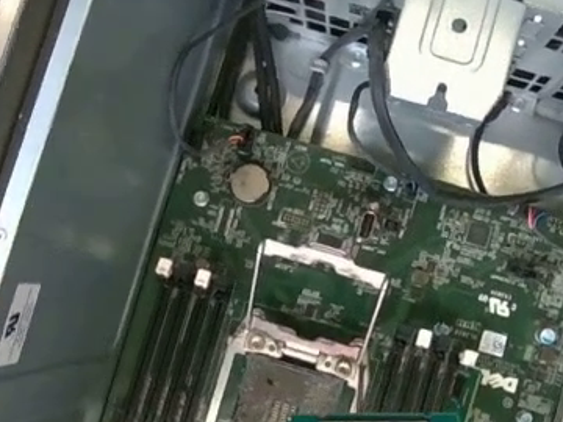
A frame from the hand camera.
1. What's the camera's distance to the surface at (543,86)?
12.7 inches
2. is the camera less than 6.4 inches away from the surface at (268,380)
No
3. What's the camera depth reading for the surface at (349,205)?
12.9 inches
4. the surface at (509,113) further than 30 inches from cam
No
